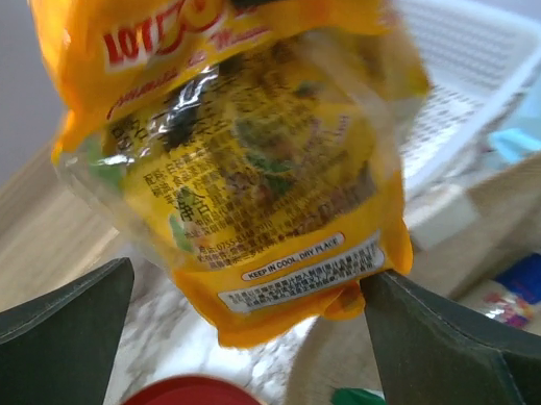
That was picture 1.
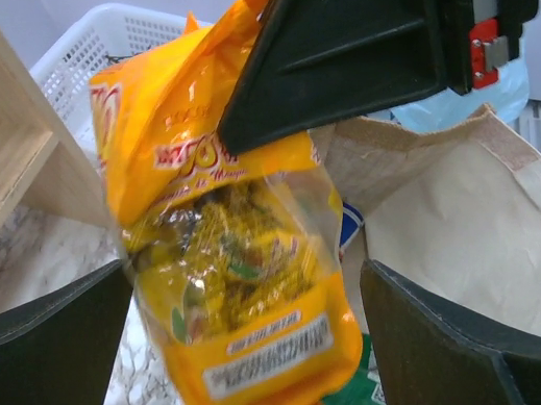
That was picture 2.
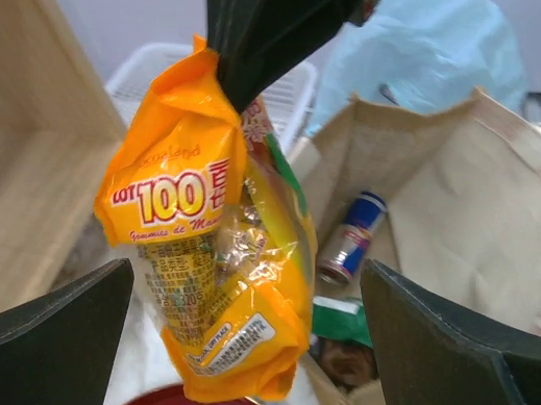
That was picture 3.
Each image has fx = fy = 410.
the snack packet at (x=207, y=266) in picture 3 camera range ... 17 centimetres
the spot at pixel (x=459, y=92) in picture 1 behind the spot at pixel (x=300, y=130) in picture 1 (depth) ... 47 centimetres
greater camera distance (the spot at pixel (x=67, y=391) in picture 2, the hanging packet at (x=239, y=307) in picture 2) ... the hanging packet at (x=239, y=307) in picture 2
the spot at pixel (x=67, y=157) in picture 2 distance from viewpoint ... 41 centimetres
